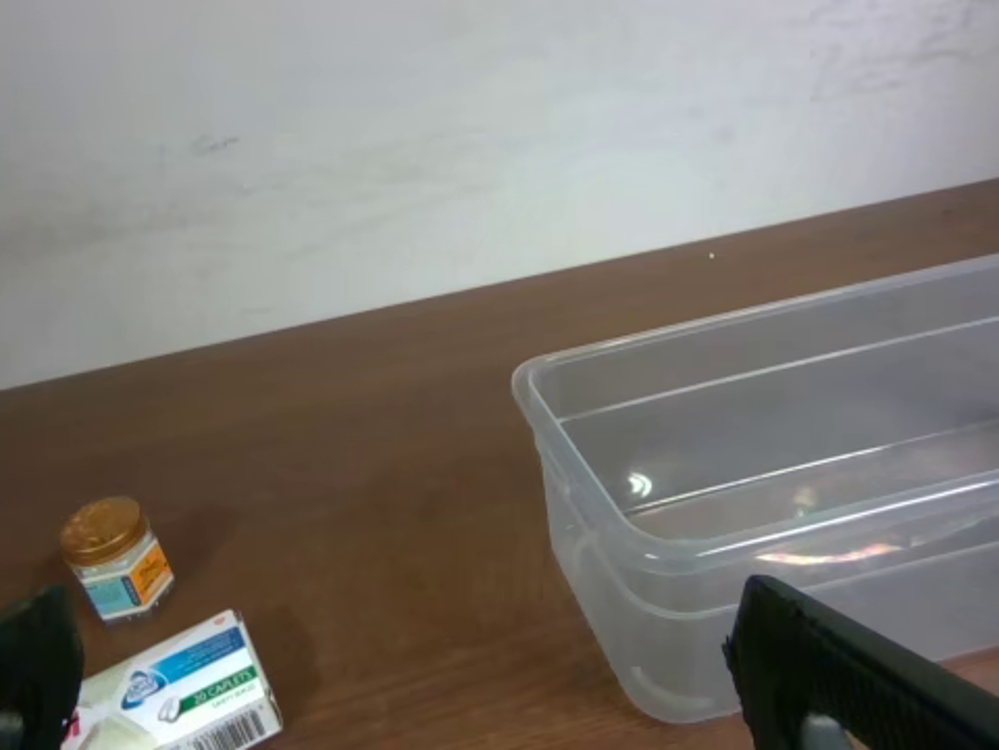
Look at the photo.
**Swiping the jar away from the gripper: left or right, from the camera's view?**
left

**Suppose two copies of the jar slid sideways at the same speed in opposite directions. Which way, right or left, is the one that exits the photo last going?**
right

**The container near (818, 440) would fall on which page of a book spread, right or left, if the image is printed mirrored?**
left

